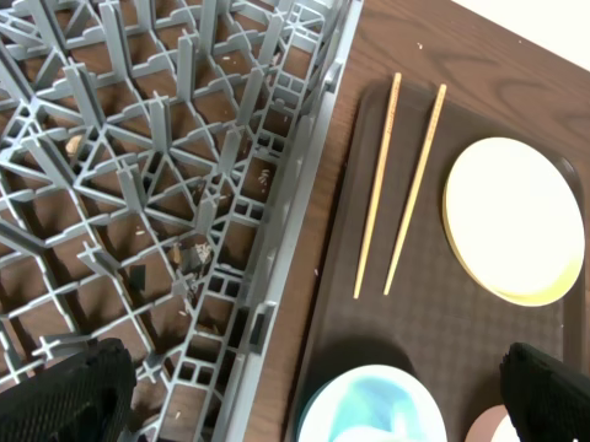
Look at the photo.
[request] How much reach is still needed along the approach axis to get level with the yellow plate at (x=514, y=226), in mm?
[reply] 323 mm
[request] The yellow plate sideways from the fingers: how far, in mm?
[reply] 218 mm right
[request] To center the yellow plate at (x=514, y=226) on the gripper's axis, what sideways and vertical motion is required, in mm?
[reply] 218 mm right, then 127 mm down
